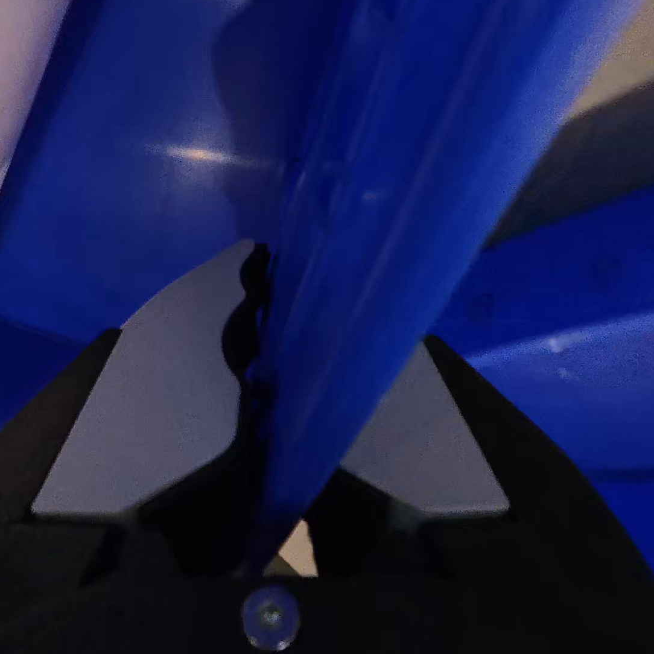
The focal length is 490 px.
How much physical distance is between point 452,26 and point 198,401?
64 millimetres

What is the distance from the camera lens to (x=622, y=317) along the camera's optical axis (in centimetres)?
14.2

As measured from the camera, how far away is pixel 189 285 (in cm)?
10.7

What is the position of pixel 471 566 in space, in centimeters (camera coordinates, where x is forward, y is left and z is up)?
(6.4, -1.7, -2.8)

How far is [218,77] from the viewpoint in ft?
0.447

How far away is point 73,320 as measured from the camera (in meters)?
0.214

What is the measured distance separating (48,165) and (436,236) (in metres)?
0.171

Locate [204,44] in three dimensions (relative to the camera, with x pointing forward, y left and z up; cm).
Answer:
(13.1, 3.6, 8.3)

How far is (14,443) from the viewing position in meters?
0.071

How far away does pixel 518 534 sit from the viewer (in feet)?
0.222

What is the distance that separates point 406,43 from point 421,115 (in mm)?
14

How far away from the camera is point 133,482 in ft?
0.223

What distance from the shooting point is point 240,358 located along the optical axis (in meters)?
0.103

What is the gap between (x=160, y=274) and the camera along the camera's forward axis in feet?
0.621

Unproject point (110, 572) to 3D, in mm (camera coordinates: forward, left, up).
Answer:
(61, 27, -30)
